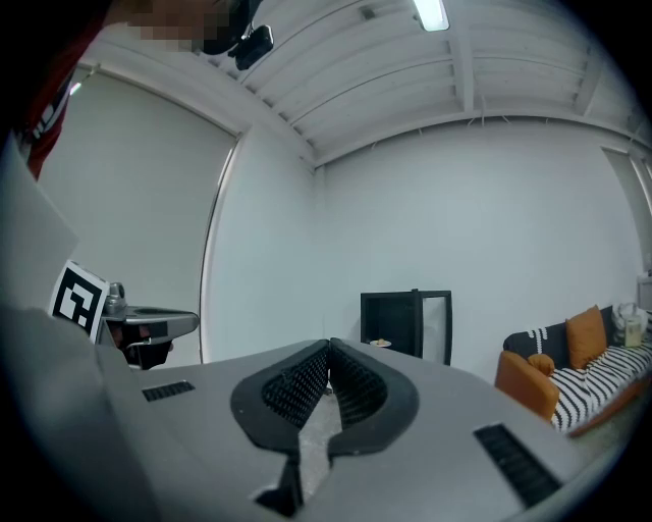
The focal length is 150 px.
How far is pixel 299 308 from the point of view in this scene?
146.6cm

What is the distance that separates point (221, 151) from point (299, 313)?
179.8cm

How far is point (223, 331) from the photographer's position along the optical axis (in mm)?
886

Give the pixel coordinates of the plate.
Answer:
[380,343]

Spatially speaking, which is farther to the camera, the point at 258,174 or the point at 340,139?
the point at 340,139

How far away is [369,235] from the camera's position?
1.533 metres

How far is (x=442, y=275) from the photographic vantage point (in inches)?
43.04

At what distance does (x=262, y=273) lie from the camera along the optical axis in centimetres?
122.1

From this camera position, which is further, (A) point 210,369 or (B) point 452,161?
(B) point 452,161

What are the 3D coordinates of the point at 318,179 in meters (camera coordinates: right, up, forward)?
(-0.135, 1.154, 2.044)

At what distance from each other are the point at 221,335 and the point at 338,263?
125.2 cm

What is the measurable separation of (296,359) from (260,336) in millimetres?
1271

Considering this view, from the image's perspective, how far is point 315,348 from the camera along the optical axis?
89 mm

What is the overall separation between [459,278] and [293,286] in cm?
147.0

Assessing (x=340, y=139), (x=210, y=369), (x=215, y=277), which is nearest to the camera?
(x=210, y=369)

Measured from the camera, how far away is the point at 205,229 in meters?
1.029

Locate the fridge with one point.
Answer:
(405,322)

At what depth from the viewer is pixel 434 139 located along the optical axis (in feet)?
4.166

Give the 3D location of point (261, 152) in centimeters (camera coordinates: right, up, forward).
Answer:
(-70.9, 115.7, 136.9)
